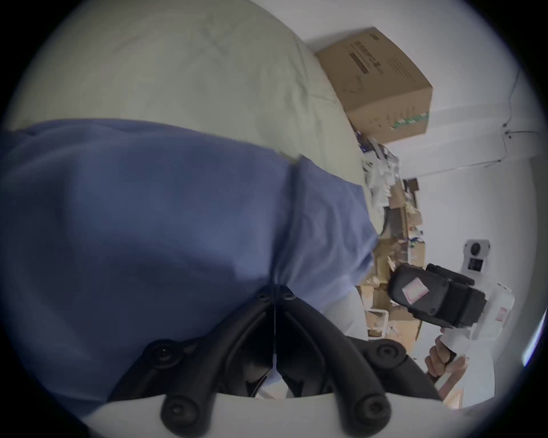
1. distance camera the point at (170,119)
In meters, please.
I'd estimate 0.078 m.
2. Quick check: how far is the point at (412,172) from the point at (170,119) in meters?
Roughly 3.207 m.
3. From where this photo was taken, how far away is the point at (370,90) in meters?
Its depth is about 0.517 m.
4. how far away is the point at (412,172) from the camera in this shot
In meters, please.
I'd say 2.031 m.
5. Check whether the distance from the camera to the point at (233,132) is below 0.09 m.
no
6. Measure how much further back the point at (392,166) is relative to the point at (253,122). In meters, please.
0.891 m farther.
